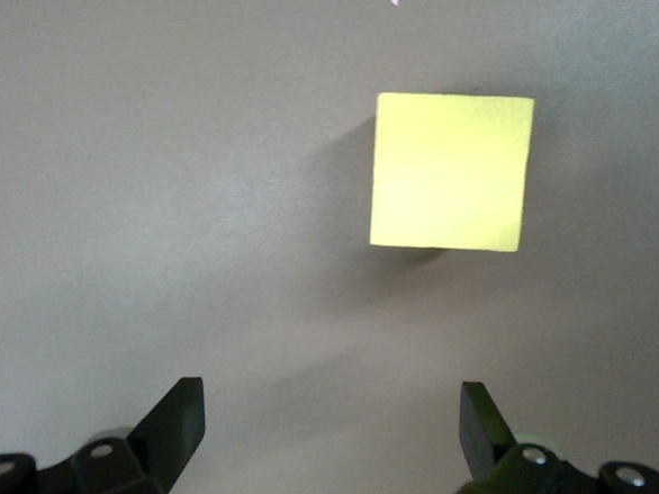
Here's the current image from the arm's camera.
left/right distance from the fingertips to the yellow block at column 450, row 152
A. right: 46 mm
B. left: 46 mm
A
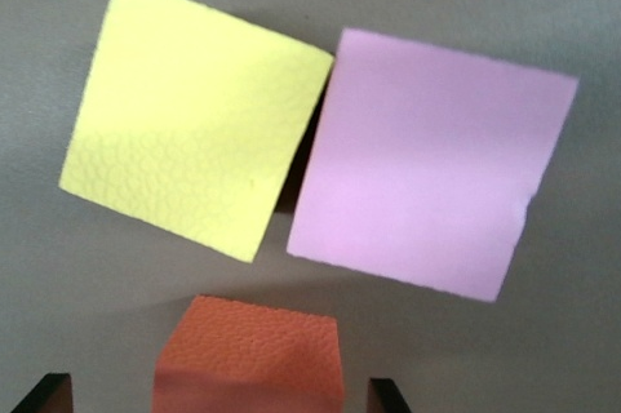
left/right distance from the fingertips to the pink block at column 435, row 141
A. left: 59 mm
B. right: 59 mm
B
